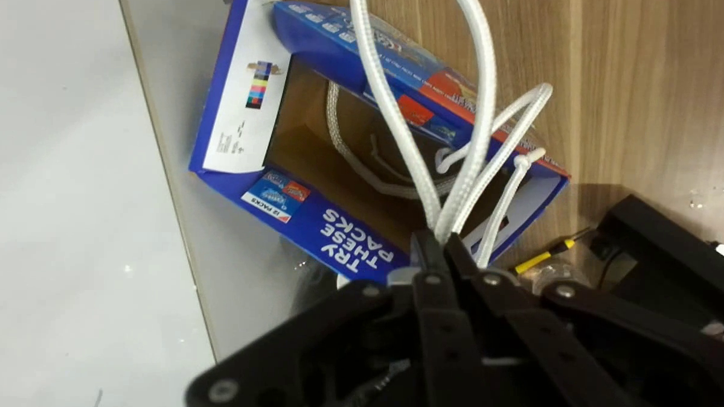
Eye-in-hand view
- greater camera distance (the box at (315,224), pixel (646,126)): Pixel (646,126)
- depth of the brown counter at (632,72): 46.1 cm
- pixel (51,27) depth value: 28.7 cm
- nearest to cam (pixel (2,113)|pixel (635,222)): Pixel (2,113)
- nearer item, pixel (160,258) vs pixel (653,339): Pixel (653,339)
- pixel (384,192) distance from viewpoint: 54.3 cm
